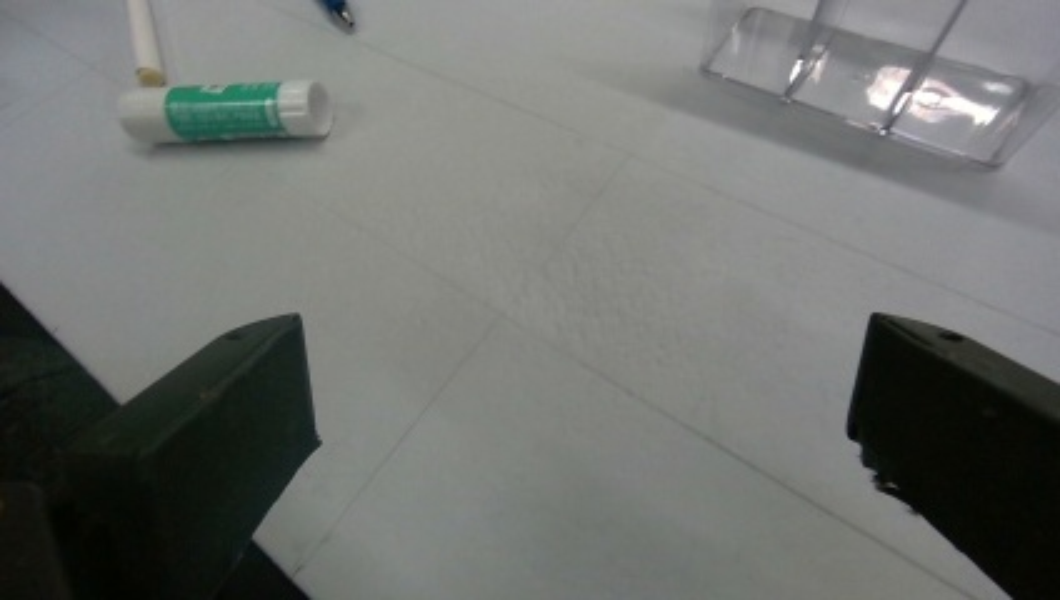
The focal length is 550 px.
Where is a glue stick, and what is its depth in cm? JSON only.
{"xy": [226, 111], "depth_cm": 24.7}
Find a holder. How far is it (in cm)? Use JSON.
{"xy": [876, 76], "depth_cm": 24.1}
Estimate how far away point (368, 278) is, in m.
0.22
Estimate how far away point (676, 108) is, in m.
0.25
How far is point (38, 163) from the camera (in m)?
0.28
